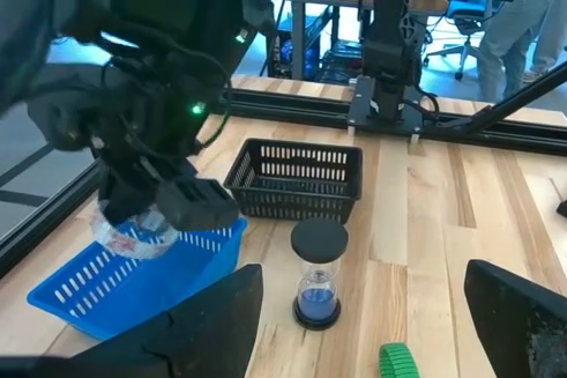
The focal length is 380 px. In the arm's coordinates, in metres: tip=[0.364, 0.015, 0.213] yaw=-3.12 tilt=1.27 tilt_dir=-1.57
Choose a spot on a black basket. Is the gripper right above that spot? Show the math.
Black basket: pixel (292, 180)
Where the gripper would land: below the image
Gap right in the image: about -0.059 m
Gap up in the image: about 0.359 m
Image right, in the arm's axes = (cos(yaw), sin(yaw)) = (cos(-3.12), sin(-3.12)) = (-1.000, -0.022)
Image up, in the arm's axes = (-sin(yaw), cos(yaw)) = (0.022, -1.000)
Move = gap right * image right + gap up * image up = -0.059 * (-1.000, -0.022) + 0.359 * (0.022, -1.000) = (0.067, -0.358) m
New position = tip + move = (0.364, 0.015) + (0.067, -0.358) = (0.431, -0.343) m
Distance to move = sqrt(0.067^2 + (-0.358)^2) = 0.364 m
Lined up (within 0.02 m)? 0.364 >= 0.02, so no
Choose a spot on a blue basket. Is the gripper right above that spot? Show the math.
Blue basket: pixel (107, 290)
Where the gripper would land: below the image
Gap right in the image: about -0.218 m
Gap up in the image: about 0.163 m
Image right, in the arm's axes = (cos(yaw), sin(yaw)) = (cos(-3.12), sin(-3.12)) = (-1.000, -0.022)
Image up, in the arm's axes = (-sin(yaw), cos(yaw)) = (0.022, -1.000)
Move = gap right * image right + gap up * image up = -0.218 * (-1.000, -0.022) + 0.163 * (0.022, -1.000) = (0.222, -0.158) m
New position = tip + move = (0.364, 0.015) + (0.222, -0.158) = (0.586, -0.143) m
Distance to move = sqrt(0.222^2 + (-0.158)^2) = 0.272 m
Lined up (within 0.02 m)? 0.272 >= 0.02, so no
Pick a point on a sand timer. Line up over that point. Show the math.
Sand timer: pixel (318, 235)
Where the gripper would land: below the image
Gap right in the image: about -0.019 m
Gap up in the image: about 0.153 m
Image right, in the arm's axes = (cos(yaw), sin(yaw)) = (cos(-3.12), sin(-3.12)) = (-1.000, -0.022)
Image up, in the arm's axes = (-sin(yaw), cos(yaw)) = (0.022, -1.000)
Move = gap right * image right + gap up * image up = -0.019 * (-1.000, -0.022) + 0.153 * (0.022, -1.000) = (0.022, -0.153) m
New position = tip + move = (0.364, 0.015) + (0.022, -0.153) = (0.386, -0.138) m
Distance to move = sqrt(0.022^2 + (-0.153)^2) = 0.155 m
Lined up before moving (within 0.02 m)? 0.155 >= 0.02, so no
